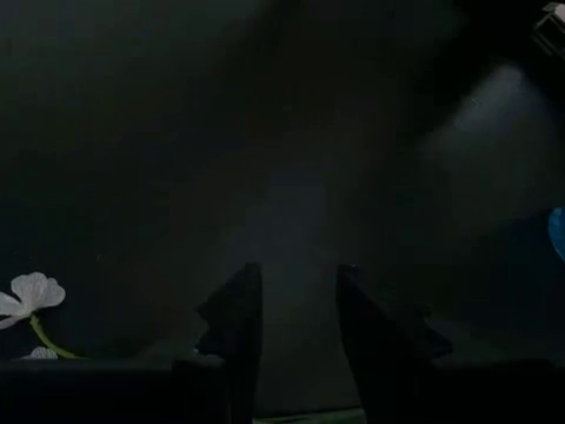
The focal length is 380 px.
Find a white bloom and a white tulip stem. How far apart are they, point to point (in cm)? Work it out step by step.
White bloom: at (37, 289), depth ≈ 20.5 cm
White tulip stem: at (47, 342), depth ≈ 20.2 cm
Offset in the image plane ≈ 2.9 cm
Depth offset = 20.5 - 20.2 = 0.3 cm
Total distance = √(offset in the image plane² + depth offset²) = √(2.9² + 0.3²) = 2.9 cm
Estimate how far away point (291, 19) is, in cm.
33.8
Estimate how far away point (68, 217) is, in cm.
23.0
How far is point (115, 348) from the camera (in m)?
0.214
